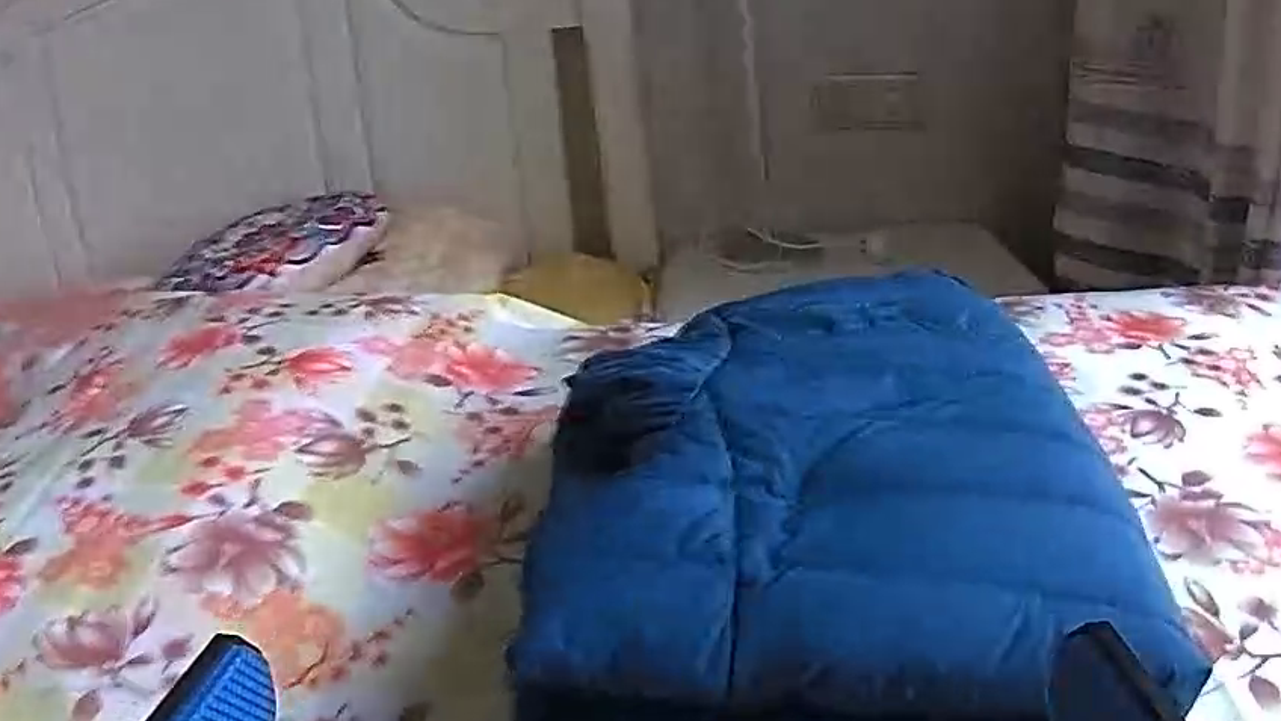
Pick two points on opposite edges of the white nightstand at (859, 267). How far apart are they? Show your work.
Real size ≈ 51.9 cm
Edges: (659, 282), (1011, 256)
Size in pixels = √((1011 − 659)² + (282 − 256)²) = 353 px
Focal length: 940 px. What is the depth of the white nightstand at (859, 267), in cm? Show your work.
Distance from the camera = focal length × real size / size in pixels = 940 × 51.9 / 353 = 138.2 cm
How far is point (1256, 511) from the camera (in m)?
0.449
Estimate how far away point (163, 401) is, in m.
0.589
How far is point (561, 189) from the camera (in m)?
1.429
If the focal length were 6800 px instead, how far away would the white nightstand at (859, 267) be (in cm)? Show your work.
Distance from the camera = focal length × real size / size in pixels = 6800 × 51.9 / 353 = 999.8 cm
